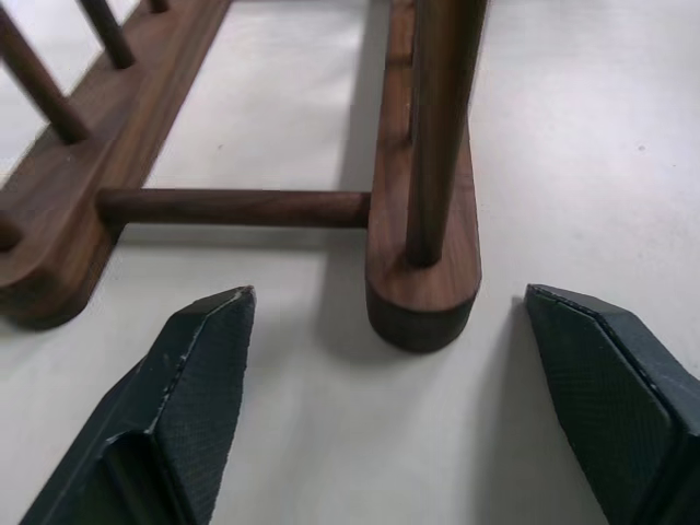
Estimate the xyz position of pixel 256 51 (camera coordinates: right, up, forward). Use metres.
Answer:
(-0.038, 0.087, 0.177)

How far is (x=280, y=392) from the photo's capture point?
9.5 cm

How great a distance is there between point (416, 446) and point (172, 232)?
0.283ft

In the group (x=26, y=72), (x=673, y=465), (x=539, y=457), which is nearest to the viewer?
(x=673, y=465)

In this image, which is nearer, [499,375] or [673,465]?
[673,465]

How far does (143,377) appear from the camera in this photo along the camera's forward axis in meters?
0.063

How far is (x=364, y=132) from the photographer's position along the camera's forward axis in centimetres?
14.2

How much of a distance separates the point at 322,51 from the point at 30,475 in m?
0.162

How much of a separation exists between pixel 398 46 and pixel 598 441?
4.68 inches

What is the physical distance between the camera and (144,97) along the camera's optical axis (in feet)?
0.467

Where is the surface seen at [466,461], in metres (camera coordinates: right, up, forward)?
(0.023, -0.039, 0.085)

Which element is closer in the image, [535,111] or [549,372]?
[549,372]

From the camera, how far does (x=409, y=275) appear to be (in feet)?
0.283

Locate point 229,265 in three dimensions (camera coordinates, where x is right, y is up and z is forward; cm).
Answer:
(-3.2, 0.0, 11.4)

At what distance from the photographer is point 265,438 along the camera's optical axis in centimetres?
8.9

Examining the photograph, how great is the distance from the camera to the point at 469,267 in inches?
3.39

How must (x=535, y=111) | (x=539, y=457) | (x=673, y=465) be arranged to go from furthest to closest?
(x=535, y=111) → (x=539, y=457) → (x=673, y=465)

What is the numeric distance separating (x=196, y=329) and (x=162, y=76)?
116 mm

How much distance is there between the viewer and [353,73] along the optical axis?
16.1cm

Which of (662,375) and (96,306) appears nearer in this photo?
(662,375)

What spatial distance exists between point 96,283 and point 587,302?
117 millimetres

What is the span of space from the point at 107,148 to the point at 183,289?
0.051 meters

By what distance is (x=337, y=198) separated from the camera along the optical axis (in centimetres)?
10.5
